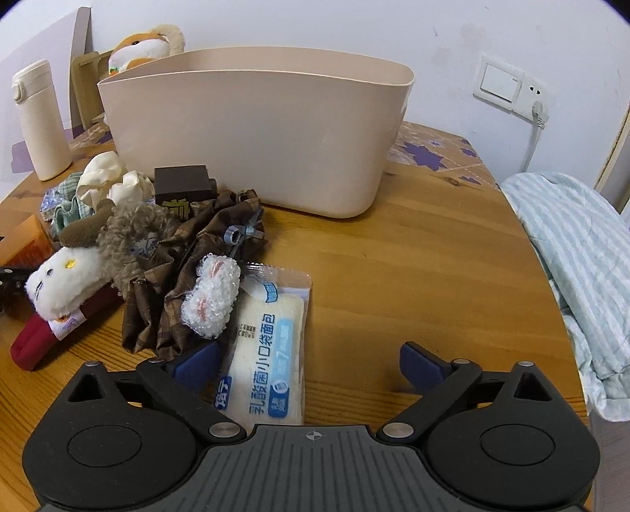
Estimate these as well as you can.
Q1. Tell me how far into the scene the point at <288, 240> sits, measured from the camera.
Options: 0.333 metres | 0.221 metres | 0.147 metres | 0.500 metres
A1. 0.221 metres

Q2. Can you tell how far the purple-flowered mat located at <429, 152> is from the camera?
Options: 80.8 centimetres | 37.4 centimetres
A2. 37.4 centimetres

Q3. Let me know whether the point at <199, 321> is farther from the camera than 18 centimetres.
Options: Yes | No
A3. No

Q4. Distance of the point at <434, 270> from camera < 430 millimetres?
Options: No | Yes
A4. Yes

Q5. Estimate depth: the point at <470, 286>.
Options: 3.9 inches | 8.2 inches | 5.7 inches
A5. 8.2 inches

